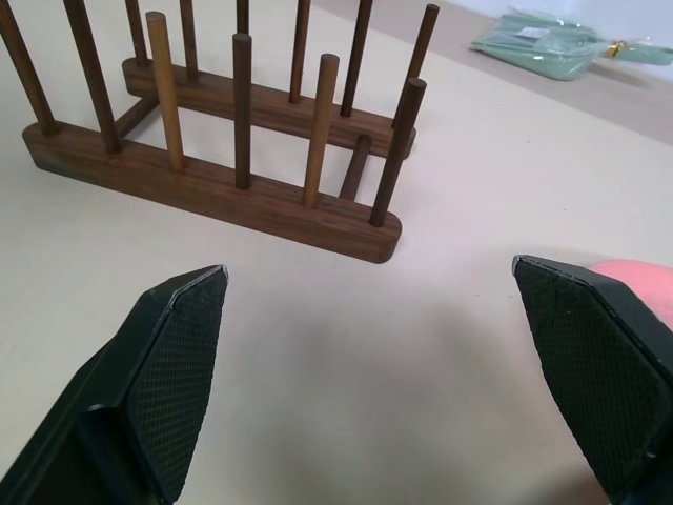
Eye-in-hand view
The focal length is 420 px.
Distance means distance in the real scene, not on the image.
The segment joining pixel x=43, y=103 and pixel x=341, y=262 has a length of 17.5 cm.
Measured in 3D, the distance from pixel x=568, y=85 to pixel x=630, y=476 is 48.2 cm.
Pixel x=568, y=85 sits 44.2 cm from the camera.
